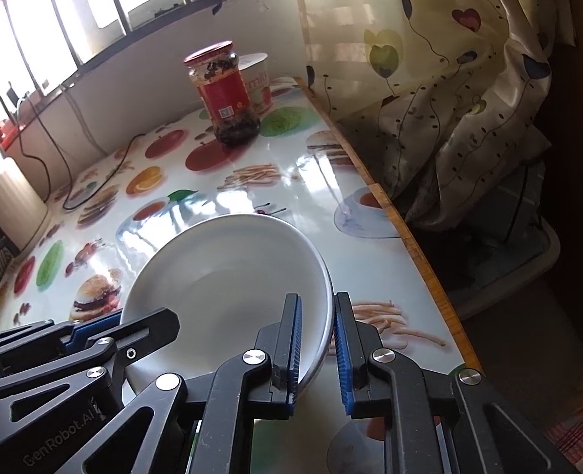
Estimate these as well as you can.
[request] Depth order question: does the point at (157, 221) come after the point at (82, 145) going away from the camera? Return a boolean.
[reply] false
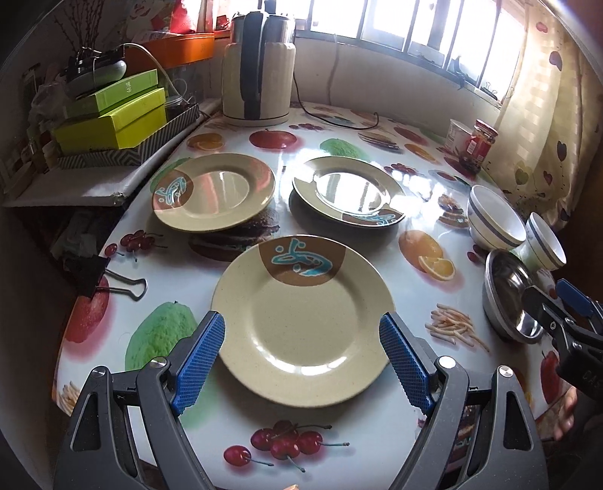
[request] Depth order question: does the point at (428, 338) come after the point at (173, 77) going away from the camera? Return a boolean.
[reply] false
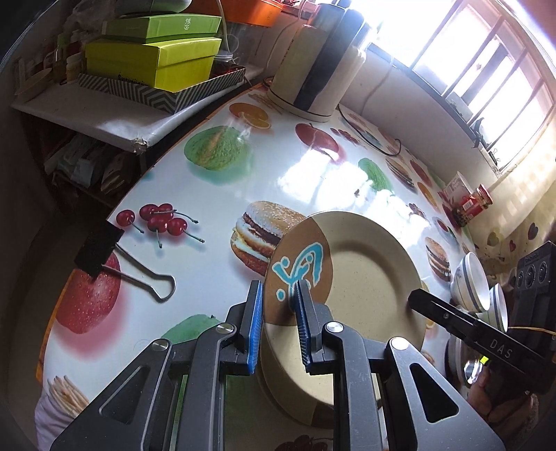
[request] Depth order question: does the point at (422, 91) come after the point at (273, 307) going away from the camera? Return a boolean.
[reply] true
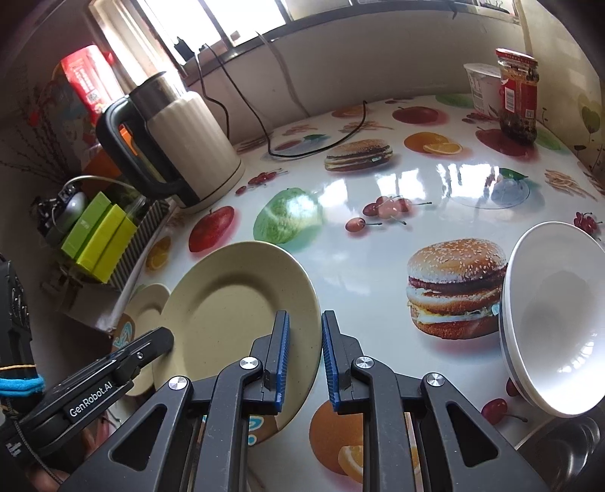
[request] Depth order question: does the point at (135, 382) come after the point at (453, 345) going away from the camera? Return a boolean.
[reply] true
